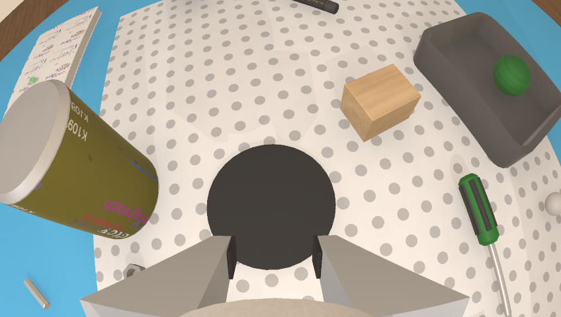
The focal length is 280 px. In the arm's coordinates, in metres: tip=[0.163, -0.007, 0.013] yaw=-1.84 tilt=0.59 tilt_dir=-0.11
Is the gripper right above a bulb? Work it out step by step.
Bulb: at (553, 203)
Where the gripper would land: (283, 255)
Gap right in the picture ≈ 0.225 m
Gap up in the picture ≈ 0.012 m
Picture right, in the arm's axes = (cos(yaw), sin(yaw)) = (cos(-1.84), sin(-1.84)) = (-0.266, -0.964)
Picture up, in the arm's axes = (-sin(yaw), cos(yaw)) = (0.964, -0.266)
Move = gap right × picture right + gap up × picture up = 0.225 × (-0.266, -0.964) + 0.012 × (0.964, -0.266) = (-0.048, -0.220) m
Goal = tip + move = (0.163, -0.007) + (-0.048, -0.220) = (0.115, -0.227) m
Length of the move = √((-0.048)² + (-0.220)²) = 0.225 m
Lined up (within 0.02 m)? 0.225 ≥ 0.02, so no
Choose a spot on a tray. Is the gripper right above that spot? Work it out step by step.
Tray: at (476, 63)
Where the gripper would land: (283, 255)
Gap right in the picture ≈ 0.198 m
Gap up in the picture ≈ 0.163 m
Picture right, in the arm's axes = (cos(yaw), sin(yaw)) = (cos(-1.84), sin(-1.84)) = (-0.266, -0.964)
Picture up, in the arm's axes = (-sin(yaw), cos(yaw)) = (0.964, -0.266)
Move = gap right × picture right + gap up × picture up = 0.198 × (-0.266, -0.964) + 0.163 × (0.964, -0.266) = (0.104, -0.234) m
Goal = tip + move = (0.163, -0.007) + (0.104, -0.234) = (0.267, -0.241) m
Length of the move = √(0.104² + (-0.234)²) = 0.256 m
Lined up (within 0.02 m)? 0.256 ≥ 0.02, so no
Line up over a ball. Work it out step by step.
Ball: at (511, 75)
Where the gripper would land: (283, 255)
Gap right in the picture ≈ 0.205 m
Gap up in the picture ≈ 0.125 m
Picture right, in the arm's axes = (cos(yaw), sin(yaw)) = (cos(-1.84), sin(-1.84)) = (-0.266, -0.964)
Picture up, in the arm's axes = (-sin(yaw), cos(yaw)) = (0.964, -0.266)
Move = gap right × picture right + gap up × picture up = 0.205 × (-0.266, -0.964) + 0.125 × (0.964, -0.266) = (0.066, -0.231) m
Goal = tip + move = (0.163, -0.007) + (0.066, -0.231) = (0.229, -0.238) m
Length of the move = √(0.066² + (-0.231)²) = 0.240 m
Lined up to begin with (within 0.02 m)? 0.240 ≥ 0.02, so no
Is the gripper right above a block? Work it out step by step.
Block: at (378, 101)
Where the gripper would land: (283, 255)
Gap right in the picture ≈ 0.067 m
Gap up in the picture ≈ 0.094 m
Picture right, in the arm's axes = (cos(yaw), sin(yaw)) = (cos(-1.84), sin(-1.84)) = (-0.266, -0.964)
Picture up, in the arm's axes = (-sin(yaw), cos(yaw)) = (0.964, -0.266)
Move = gap right × picture right + gap up × picture up = 0.067 × (-0.266, -0.964) + 0.094 × (0.964, -0.266) = (0.073, -0.090) m
Goal = tip + move = (0.163, -0.007) + (0.073, -0.090) = (0.236, -0.097) m
Length of the move = √(0.073² + (-0.090)²) = 0.116 m
Lined up (within 0.02 m)? 0.116 ≥ 0.02, so no
